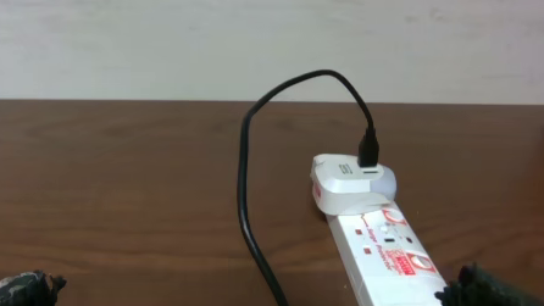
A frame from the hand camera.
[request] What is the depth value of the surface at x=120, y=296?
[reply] 11.3 inches, roughly.
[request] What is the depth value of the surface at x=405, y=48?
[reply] 24.2 inches, roughly.
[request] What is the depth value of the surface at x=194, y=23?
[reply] 21.9 inches, roughly.
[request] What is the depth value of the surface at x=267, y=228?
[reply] 14.4 inches, roughly.
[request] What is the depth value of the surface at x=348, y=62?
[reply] 24.3 inches, roughly.
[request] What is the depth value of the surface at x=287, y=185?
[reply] 16.8 inches, roughly.
